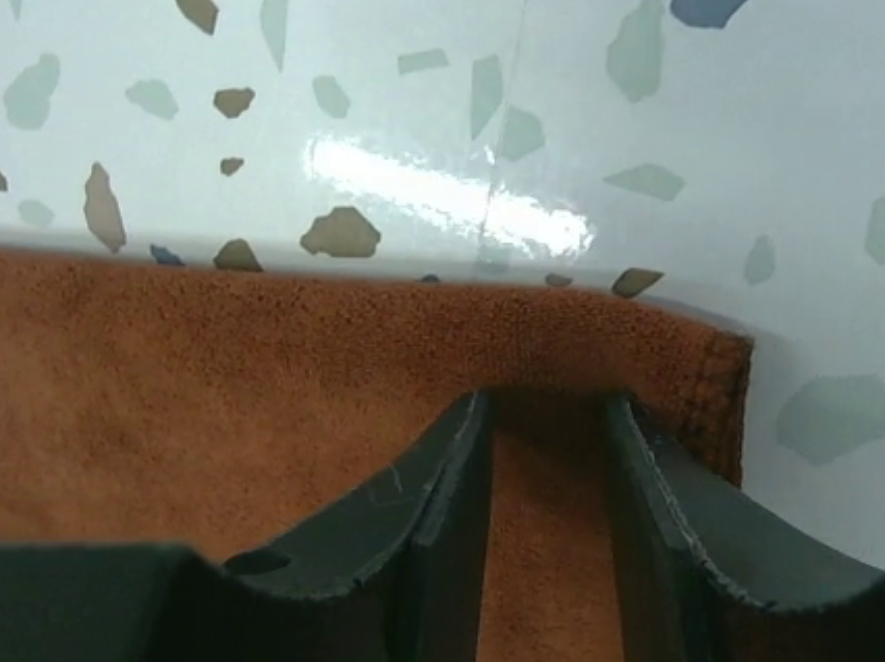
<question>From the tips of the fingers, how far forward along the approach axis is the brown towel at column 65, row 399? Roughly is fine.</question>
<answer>3 centimetres</answer>
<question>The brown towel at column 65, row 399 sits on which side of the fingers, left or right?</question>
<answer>left</answer>
